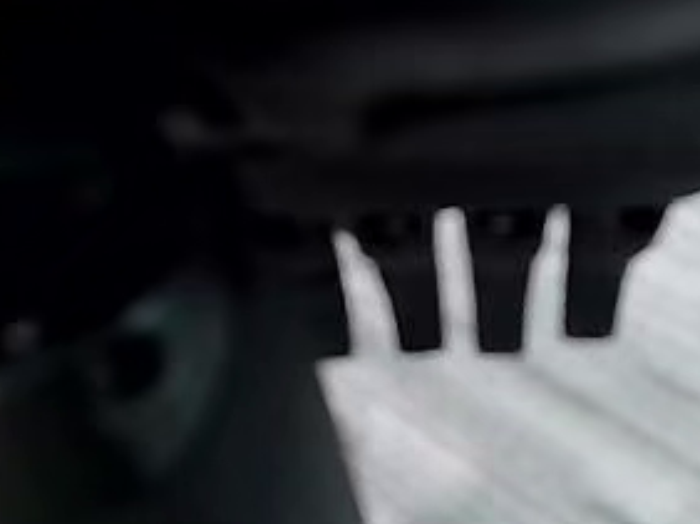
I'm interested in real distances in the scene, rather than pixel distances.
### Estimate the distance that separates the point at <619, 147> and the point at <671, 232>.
0.537 m

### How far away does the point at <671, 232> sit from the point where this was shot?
0.552 m

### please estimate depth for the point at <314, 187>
0.071 m

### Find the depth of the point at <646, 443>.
0.497 m

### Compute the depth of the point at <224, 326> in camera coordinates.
0.068 m

